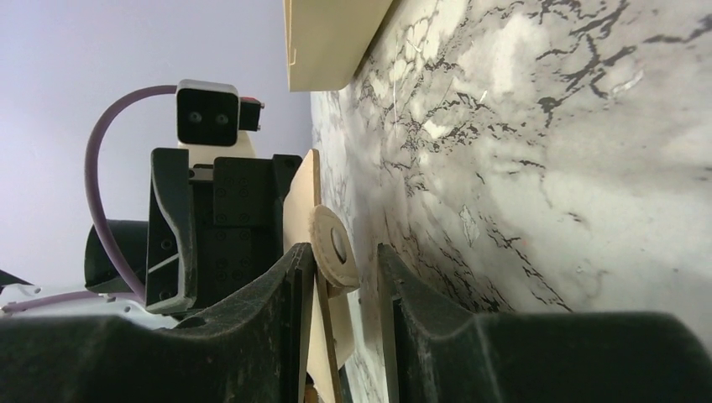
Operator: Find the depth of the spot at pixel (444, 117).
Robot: 11.4 centimetres
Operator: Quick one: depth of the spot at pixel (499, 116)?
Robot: 8.5 centimetres
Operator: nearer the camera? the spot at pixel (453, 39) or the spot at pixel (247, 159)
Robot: the spot at pixel (453, 39)
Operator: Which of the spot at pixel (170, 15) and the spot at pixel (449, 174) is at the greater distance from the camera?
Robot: the spot at pixel (170, 15)
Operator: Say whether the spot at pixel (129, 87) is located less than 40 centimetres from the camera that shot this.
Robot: nope
